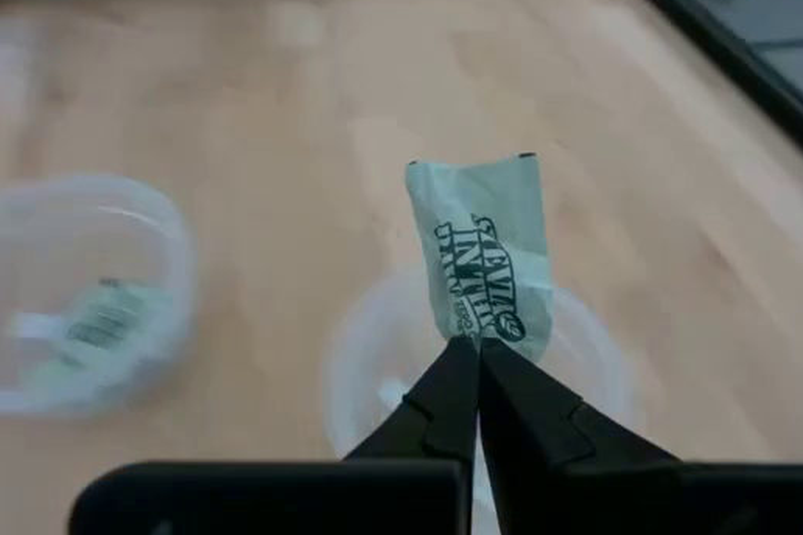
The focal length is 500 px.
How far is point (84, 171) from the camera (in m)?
0.290
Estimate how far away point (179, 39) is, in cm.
37.6
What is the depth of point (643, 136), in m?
0.343
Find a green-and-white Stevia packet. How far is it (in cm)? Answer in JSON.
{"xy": [475, 201], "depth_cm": 11.8}
